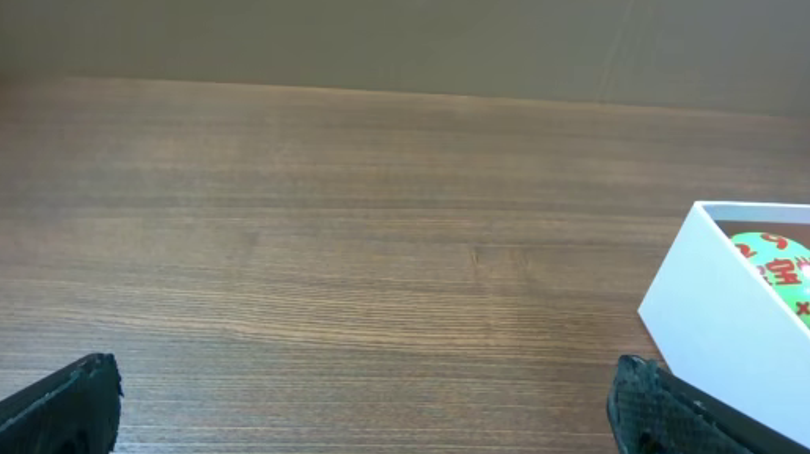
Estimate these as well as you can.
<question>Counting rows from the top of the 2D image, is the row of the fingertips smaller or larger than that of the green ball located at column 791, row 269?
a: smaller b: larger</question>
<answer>b: larger</answer>
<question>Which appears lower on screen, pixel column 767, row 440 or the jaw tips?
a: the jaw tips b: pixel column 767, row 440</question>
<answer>b: pixel column 767, row 440</answer>
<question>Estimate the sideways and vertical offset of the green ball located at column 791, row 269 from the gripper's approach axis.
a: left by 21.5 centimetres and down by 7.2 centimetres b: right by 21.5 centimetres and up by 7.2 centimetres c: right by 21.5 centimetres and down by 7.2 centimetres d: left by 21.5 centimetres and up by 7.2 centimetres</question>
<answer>c: right by 21.5 centimetres and down by 7.2 centimetres</answer>
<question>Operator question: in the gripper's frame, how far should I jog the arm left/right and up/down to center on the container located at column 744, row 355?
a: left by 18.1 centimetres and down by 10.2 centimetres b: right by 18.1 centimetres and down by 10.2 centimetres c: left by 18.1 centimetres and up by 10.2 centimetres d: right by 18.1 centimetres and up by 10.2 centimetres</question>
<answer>b: right by 18.1 centimetres and down by 10.2 centimetres</answer>
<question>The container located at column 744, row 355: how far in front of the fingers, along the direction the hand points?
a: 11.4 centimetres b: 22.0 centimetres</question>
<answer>a: 11.4 centimetres</answer>
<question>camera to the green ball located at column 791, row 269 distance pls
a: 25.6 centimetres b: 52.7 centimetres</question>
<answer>a: 25.6 centimetres</answer>
